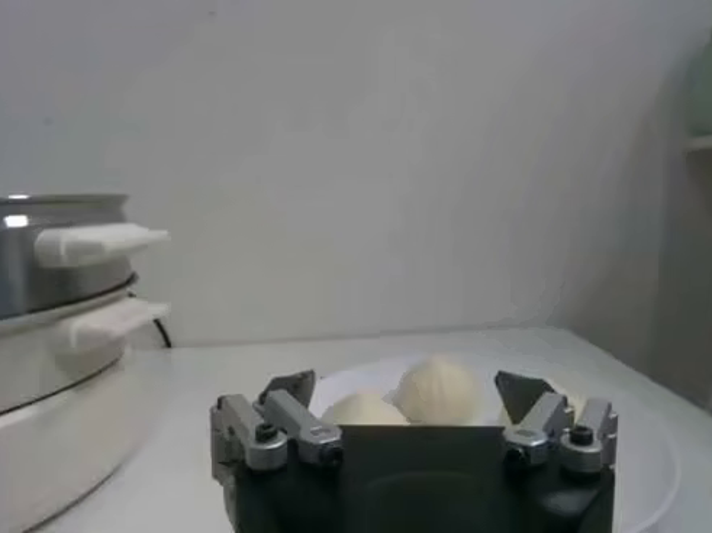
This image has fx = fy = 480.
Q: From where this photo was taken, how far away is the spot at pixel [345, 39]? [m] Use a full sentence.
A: The camera is separated from the spot at pixel [345, 39] by 0.656 metres.
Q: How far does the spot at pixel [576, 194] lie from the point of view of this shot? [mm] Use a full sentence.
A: Seen from the camera, the spot at pixel [576, 194] lies at a depth of 699 millimetres.
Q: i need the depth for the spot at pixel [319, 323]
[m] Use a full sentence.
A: The distance from the camera to the spot at pixel [319, 323] is 0.722 metres.
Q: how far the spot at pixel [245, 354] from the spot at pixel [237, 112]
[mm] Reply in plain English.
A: Straight-line distance, the spot at pixel [245, 354] to the spot at pixel [237, 112]: 332 millimetres.
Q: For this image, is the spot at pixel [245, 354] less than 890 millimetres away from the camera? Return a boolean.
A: True
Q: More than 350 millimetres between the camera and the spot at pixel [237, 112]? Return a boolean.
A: True
